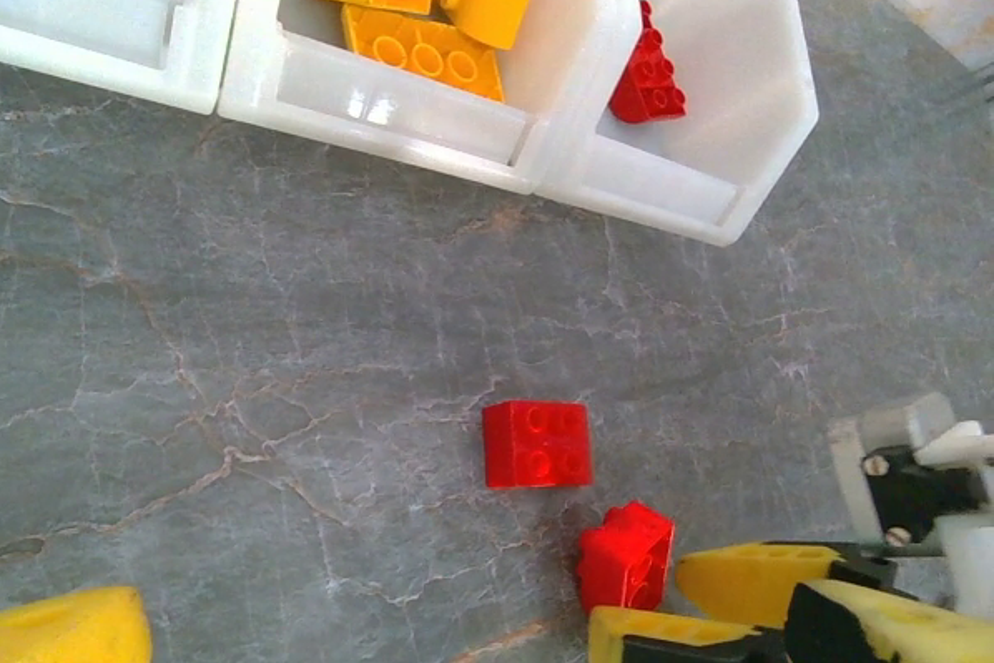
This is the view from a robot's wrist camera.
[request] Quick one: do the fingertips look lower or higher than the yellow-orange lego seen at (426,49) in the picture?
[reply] The fingertips are lower in the picture.
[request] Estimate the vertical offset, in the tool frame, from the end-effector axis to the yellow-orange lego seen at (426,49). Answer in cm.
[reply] In the gripper's frame, the vertical correction needed to align with the yellow-orange lego seen at (426,49) is 7.6 cm up.
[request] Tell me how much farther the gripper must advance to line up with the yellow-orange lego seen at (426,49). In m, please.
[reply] The forward distance from the fingertips along the gripper's pointing direction to the yellow-orange lego seen at (426,49) is 0.206 m.
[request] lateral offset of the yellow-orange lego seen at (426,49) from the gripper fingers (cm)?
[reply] The off-center distance of the yellow-orange lego seen at (426,49) from the gripper centerline is 1.5 cm left.
